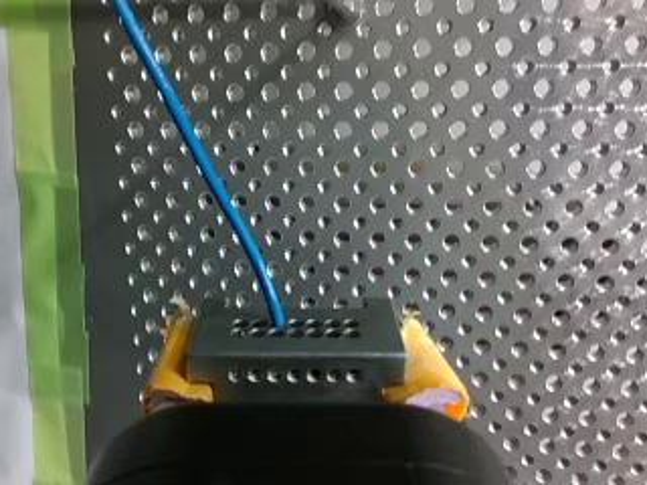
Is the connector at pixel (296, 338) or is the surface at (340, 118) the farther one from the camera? The surface at (340, 118)
